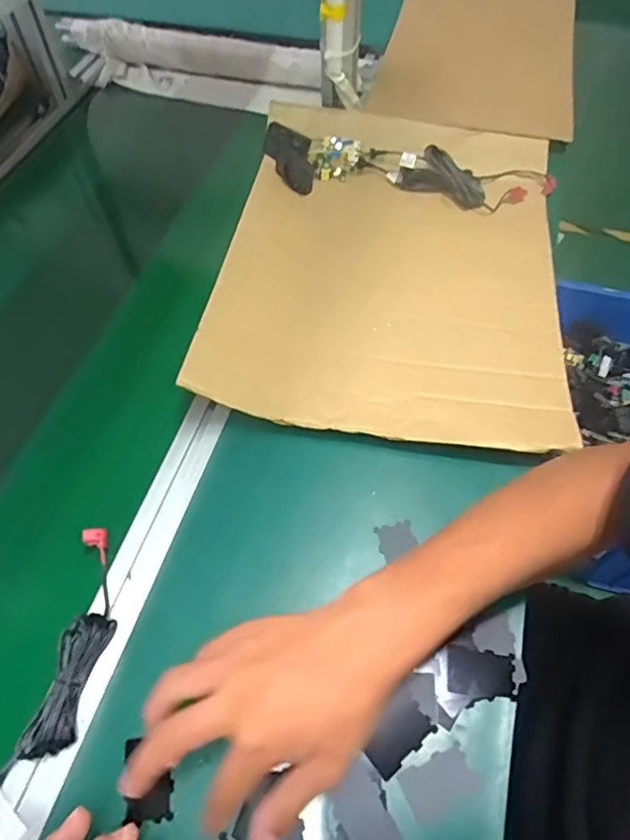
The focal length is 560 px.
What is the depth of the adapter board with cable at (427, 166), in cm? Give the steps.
Edges: (263, 153), (548, 196)
True size ≈ 37.3 cm
Size in the image = √((548 - 263)² + (196 - 153)²) = 288 px
Depth = focal length · true size / size in the image = 560 · 37.3 / 288 = 72.5 cm
